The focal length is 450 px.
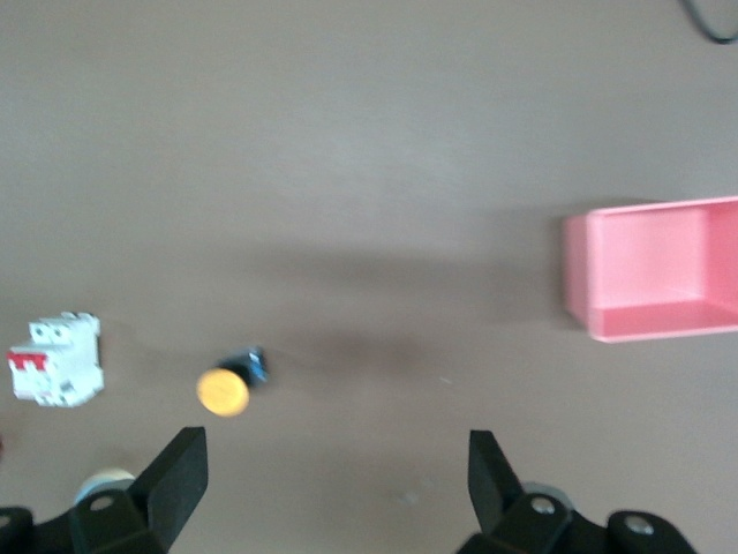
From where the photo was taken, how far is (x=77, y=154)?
41.9 centimetres

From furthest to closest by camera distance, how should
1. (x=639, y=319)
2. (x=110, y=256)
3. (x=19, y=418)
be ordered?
(x=19, y=418), (x=110, y=256), (x=639, y=319)

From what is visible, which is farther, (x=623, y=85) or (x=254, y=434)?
(x=254, y=434)

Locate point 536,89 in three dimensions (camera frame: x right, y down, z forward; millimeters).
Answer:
(149, -172, 402)

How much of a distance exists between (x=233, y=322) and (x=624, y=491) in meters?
0.44

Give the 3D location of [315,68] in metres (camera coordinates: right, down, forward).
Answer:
(-0.051, -0.191, 0.403)

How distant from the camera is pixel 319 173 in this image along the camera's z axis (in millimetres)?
417

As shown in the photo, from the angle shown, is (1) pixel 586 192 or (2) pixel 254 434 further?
(2) pixel 254 434

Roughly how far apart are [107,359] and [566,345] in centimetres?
46.1

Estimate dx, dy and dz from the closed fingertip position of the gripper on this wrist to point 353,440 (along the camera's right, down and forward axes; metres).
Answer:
(-0.008, 0.106, 0.294)

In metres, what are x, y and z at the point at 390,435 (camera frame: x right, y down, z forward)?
(0.019, 0.161, 0.456)

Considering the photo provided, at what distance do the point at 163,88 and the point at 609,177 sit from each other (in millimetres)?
422

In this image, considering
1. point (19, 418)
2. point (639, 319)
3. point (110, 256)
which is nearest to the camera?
point (639, 319)

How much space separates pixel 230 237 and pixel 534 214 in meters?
0.29

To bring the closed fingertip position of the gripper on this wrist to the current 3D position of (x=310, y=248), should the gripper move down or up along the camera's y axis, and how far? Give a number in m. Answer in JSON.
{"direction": "up", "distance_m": 0.089}

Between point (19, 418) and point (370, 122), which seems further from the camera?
point (19, 418)

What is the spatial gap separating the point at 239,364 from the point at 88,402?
0.18 meters

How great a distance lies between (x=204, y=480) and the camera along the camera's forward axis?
0.482 ft

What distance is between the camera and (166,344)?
44.6cm

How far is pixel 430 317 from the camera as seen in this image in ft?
1.43

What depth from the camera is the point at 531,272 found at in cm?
42.8

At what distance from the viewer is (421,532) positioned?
472 millimetres

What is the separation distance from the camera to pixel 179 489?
12.7cm

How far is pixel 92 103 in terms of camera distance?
16.20 inches

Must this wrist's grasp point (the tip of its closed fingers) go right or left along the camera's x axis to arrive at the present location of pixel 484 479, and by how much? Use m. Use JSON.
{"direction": "right", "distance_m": 0.043}

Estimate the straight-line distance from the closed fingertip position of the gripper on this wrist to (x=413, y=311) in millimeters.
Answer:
278

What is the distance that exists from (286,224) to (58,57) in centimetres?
25.7
